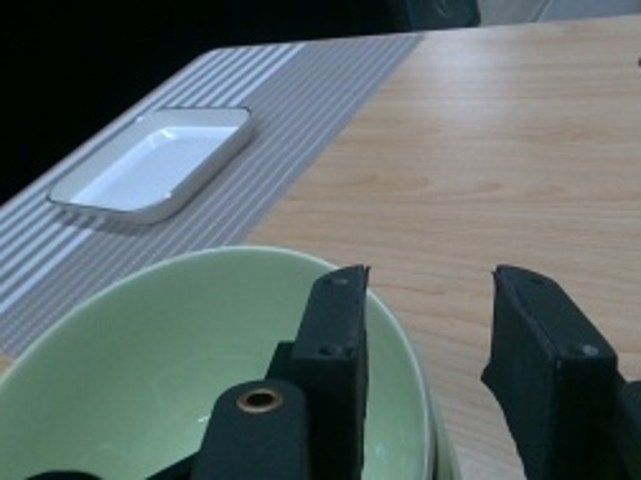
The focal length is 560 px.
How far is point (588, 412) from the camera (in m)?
0.07
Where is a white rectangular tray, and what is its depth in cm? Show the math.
Location: (153, 163)
Endpoints: (90, 215), (234, 107)
Apparent span = sqrt((234 - 90)^2 + (215 - 107)^2) = 180 px
True span: about 15.7 cm
Distance = focal length * true span / apparent span = 560 * 15.7 / 180 = 48.8 cm
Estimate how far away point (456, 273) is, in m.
0.30
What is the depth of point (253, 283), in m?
0.18
